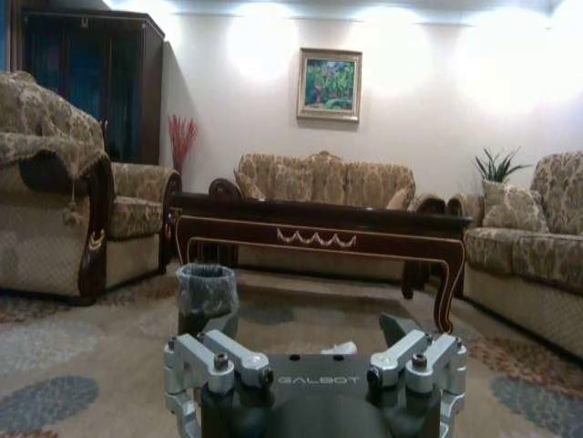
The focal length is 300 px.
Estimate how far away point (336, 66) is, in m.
3.667
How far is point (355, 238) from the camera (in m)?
1.663
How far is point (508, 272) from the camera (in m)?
1.798
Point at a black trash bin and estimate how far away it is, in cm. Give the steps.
Pixel: (207, 294)
Endpoints: (178, 301), (238, 301)
Span in the image = 238 - 178 = 60 px
True span ~ 22.0 cm
Depth = focal length * true span / span in the image = 300 * 22.0 / 60 = 110.0 cm
